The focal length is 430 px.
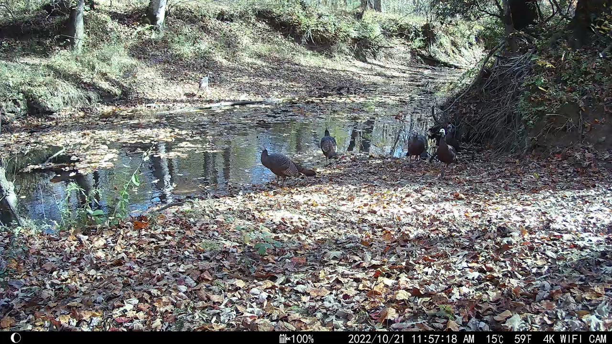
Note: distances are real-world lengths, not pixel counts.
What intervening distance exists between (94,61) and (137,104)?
266cm

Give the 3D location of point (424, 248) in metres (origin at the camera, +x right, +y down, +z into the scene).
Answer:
(1.48, 0.96, 5.29)

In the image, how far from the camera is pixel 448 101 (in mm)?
14914

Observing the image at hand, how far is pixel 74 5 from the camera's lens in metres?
20.0

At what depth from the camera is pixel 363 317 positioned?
389 centimetres

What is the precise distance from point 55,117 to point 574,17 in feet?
56.3

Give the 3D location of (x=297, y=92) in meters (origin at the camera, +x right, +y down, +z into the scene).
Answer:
(-0.47, -4.19, 22.38)

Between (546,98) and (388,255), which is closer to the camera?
(388,255)

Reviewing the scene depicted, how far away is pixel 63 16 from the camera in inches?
876

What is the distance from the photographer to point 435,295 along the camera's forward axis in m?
4.04

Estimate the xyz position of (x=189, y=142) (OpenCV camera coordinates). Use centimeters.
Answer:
(-366, -92, 1333)

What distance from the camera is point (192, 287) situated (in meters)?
4.60

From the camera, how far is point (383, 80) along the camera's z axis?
27.0 metres

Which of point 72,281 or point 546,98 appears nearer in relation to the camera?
point 72,281

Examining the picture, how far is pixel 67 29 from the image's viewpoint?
20.5 meters

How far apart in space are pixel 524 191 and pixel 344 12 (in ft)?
92.8

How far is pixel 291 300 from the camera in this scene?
4270 millimetres

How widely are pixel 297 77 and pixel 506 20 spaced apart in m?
13.3

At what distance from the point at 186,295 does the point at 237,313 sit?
0.69 m

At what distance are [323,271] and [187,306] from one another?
151cm

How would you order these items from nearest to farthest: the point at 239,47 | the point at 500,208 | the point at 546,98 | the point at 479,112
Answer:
1. the point at 500,208
2. the point at 546,98
3. the point at 479,112
4. the point at 239,47

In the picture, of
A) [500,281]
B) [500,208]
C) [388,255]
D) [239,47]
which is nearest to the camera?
[500,281]

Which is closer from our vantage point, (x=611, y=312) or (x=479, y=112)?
(x=611, y=312)
